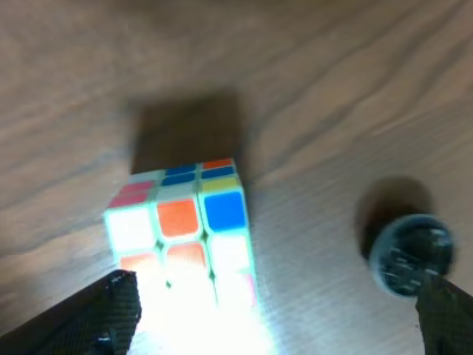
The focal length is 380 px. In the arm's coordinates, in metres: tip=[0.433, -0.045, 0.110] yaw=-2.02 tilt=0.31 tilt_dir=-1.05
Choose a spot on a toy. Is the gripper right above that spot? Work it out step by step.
Toy: at (175, 216)
Spot straight below the gripper: (246, 220)
Error right in the picture ≈ -0.029 m
Error up in the picture ≈ 0.003 m
Picture right, in the arm's axes = (cos(yaw), sin(yaw)) = (cos(-2.02), sin(-2.02)) = (-0.434, -0.901)
Picture up, in the arm's axes = (-sin(yaw), cos(yaw)) = (0.901, -0.434)
Move = error right × picture right + error up × picture up = -0.029 × (-0.434, -0.901) + 0.003 × (0.901, -0.434) = (0.015, 0.025) m
Target = tip + move = (0.433, -0.045) + (0.015, 0.025) = (0.448, -0.020) m
Length of the move = √(0.015² + 0.025²) = 0.029 m
Lined up (within 0.02 m)? 0.029 ≥ 0.02, so no
